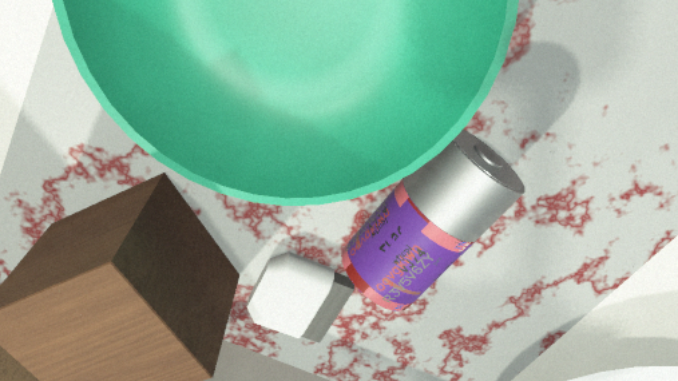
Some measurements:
At what distance from the camera does the bowl near (288, 62) appear (centimetres)?
Around 17.5 centimetres
How far away does the plug near (298, 296) sit from the point where this was shot (centimetres)?
Around 21.5 centimetres
Is the block near (117, 301) nearer the camera than the point at (478, 370), or is it the reverse?
The block near (117, 301)
I need the actual distance from the point at (486, 254) to the point at (669, 334), not the on-screen one. I need it in centimetres.
Around 9.8 centimetres
What's the z-distance of the battery near (429, 222) from the camera (centimetres)?
Around 17.3 centimetres
